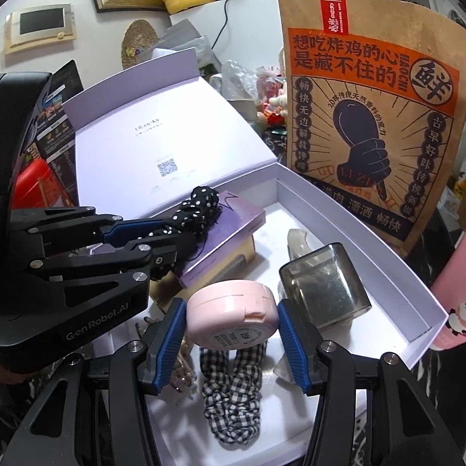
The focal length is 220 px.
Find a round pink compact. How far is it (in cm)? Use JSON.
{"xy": [233, 315], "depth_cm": 9.3}
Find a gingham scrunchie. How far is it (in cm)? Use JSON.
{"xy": [233, 394], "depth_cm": 11.5}
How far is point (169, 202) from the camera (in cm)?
20.5
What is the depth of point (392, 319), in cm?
14.3
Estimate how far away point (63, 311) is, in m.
0.061
